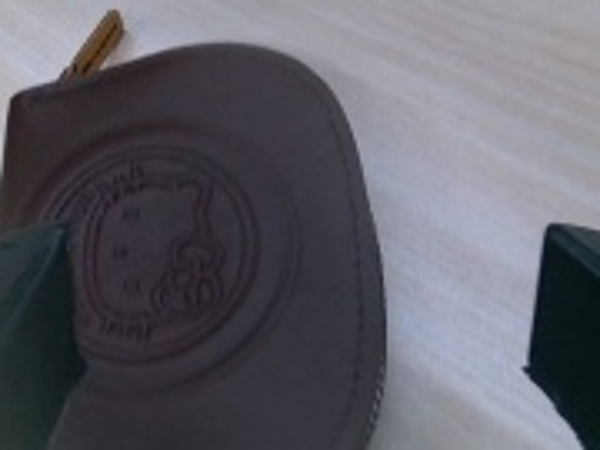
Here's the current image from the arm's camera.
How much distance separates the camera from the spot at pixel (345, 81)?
0.191 m or so.
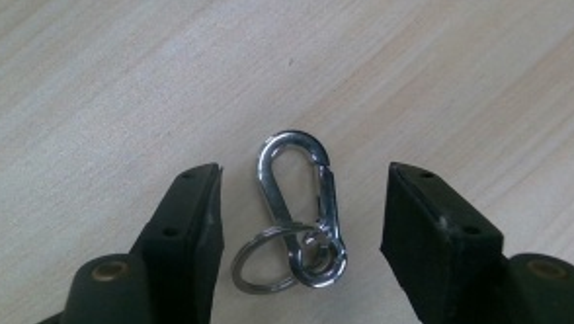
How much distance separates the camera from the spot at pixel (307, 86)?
0.137 m or so.
